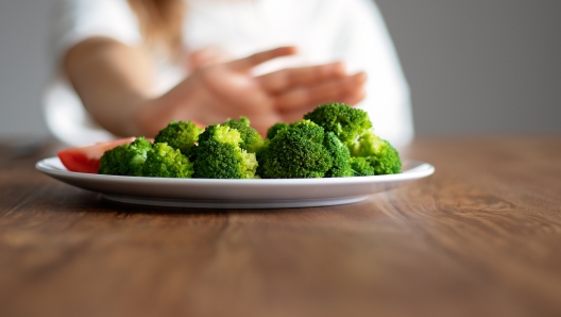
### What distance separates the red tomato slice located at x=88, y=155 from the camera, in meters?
0.670 m

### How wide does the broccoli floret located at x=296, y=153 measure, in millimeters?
42 mm

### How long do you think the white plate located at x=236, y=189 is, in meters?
0.243 m

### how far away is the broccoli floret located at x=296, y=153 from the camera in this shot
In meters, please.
0.591 m

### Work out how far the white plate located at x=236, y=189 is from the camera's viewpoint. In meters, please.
0.567 m

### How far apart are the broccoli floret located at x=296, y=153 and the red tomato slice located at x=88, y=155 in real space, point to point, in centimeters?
16.6 cm

